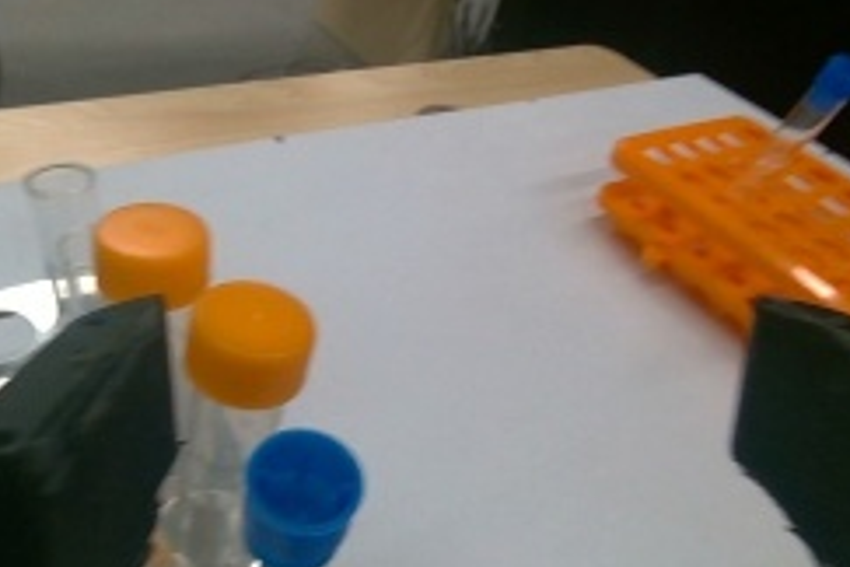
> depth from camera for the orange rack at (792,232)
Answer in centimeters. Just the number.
35.4
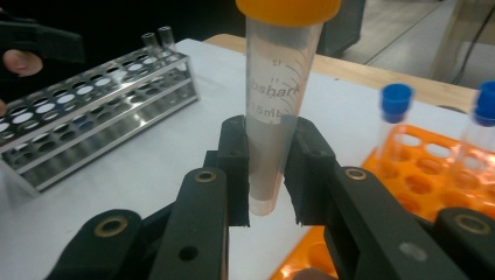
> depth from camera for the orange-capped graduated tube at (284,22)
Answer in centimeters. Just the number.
5.2
